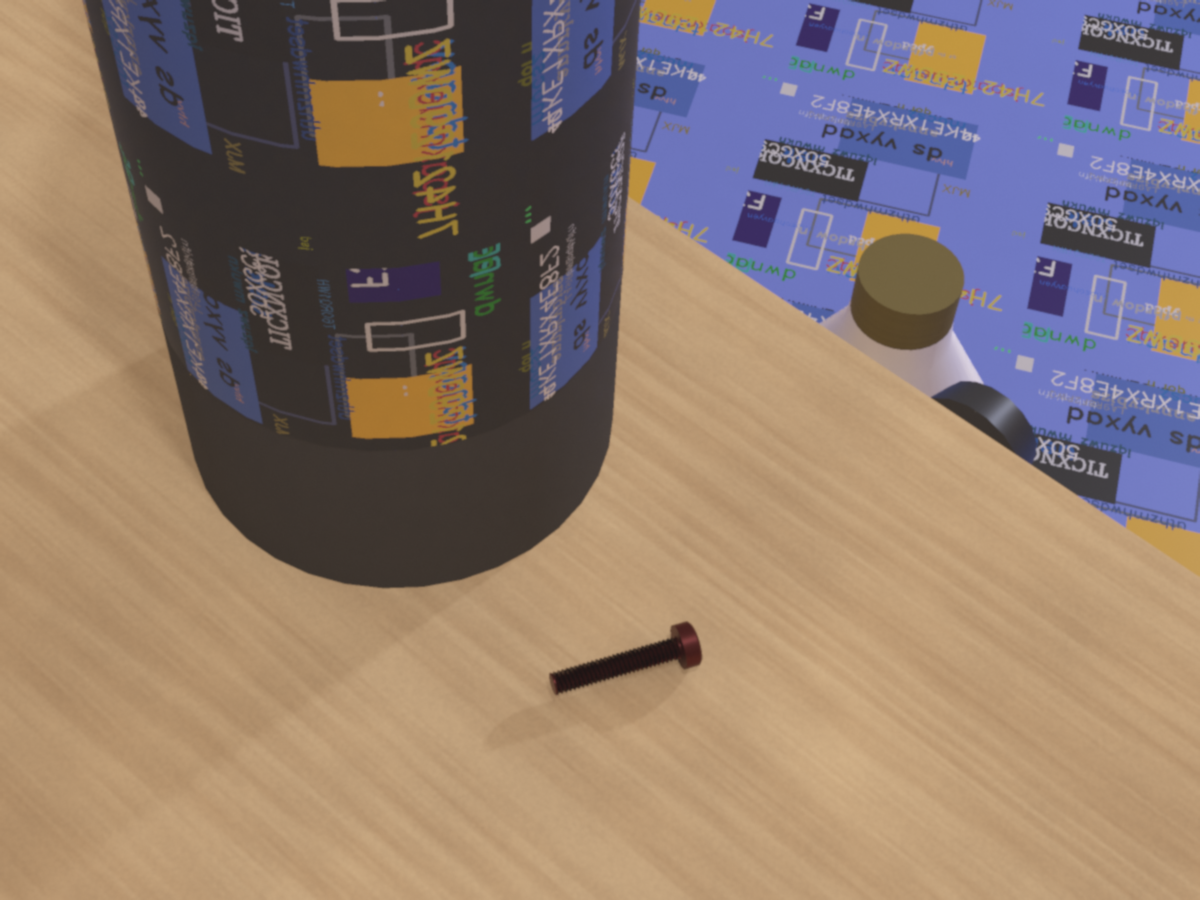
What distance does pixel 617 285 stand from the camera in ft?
0.986

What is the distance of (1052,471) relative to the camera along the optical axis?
878 mm

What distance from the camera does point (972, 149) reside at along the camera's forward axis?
998 millimetres

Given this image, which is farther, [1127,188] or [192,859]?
[1127,188]

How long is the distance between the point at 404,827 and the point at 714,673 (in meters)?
0.057

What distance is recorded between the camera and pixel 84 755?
30.0 centimetres

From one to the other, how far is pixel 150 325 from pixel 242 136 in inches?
4.82

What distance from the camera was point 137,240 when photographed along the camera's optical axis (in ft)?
1.193

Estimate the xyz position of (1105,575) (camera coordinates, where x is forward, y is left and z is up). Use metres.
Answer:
(0.326, -0.087, -0.022)

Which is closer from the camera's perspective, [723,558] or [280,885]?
[280,885]

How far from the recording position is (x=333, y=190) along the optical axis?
0.241m

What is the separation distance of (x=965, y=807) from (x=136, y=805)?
13.0 cm

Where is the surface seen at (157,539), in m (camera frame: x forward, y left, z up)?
(0.324, 0.076, -0.015)

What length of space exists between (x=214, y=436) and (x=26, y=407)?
0.054m

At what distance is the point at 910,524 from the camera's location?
0.331 metres

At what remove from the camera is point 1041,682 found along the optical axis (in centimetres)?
31.4

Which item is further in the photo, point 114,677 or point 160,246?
point 114,677
